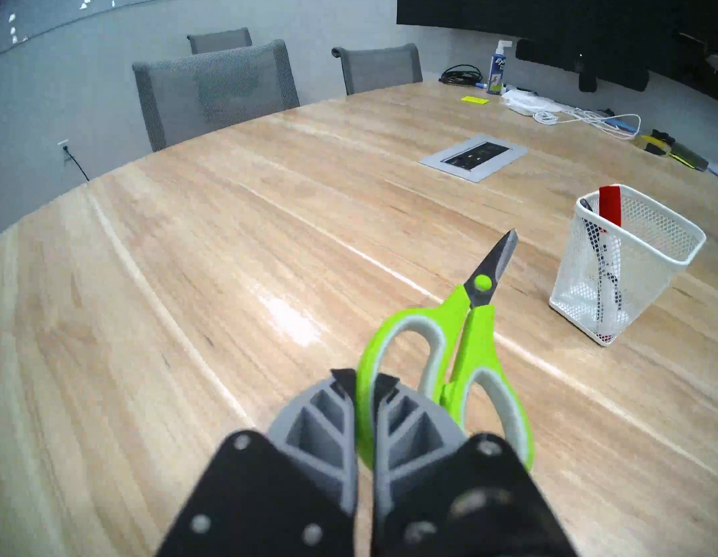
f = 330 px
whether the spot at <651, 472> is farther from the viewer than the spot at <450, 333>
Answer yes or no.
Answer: yes
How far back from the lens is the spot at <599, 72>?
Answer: Estimated at 893 mm.
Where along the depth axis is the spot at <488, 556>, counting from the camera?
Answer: Maybe 45 mm.
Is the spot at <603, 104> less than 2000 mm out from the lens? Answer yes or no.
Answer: yes
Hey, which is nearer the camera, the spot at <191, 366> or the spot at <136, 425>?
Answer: It looks like the spot at <136, 425> is nearer.
